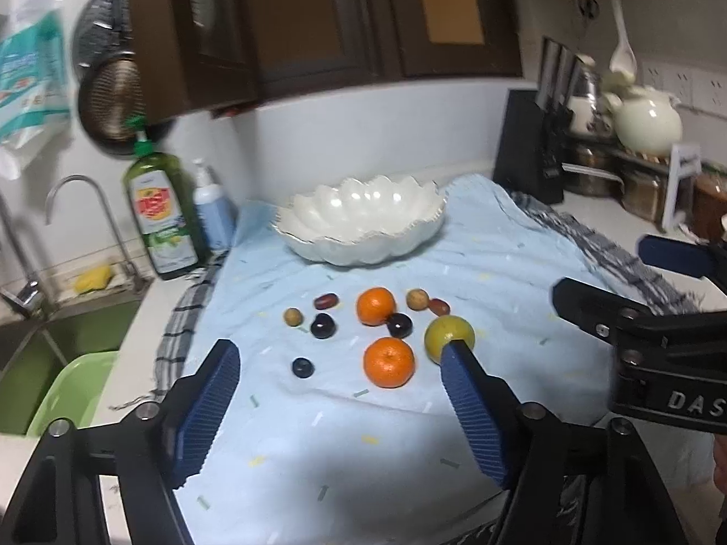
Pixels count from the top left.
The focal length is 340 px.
Tell me how wide the orange at 387,361 is. Answer in a sentence. From the image, the width of the orange at 387,361 is estimated at 4.5 cm.
How much is the distance from the light blue cloth at 330,475 to the white scalloped bowl at 354,223? Answer in a sentence. Taking depth into account, the light blue cloth at 330,475 and the white scalloped bowl at 354,223 are 46.8 cm apart.
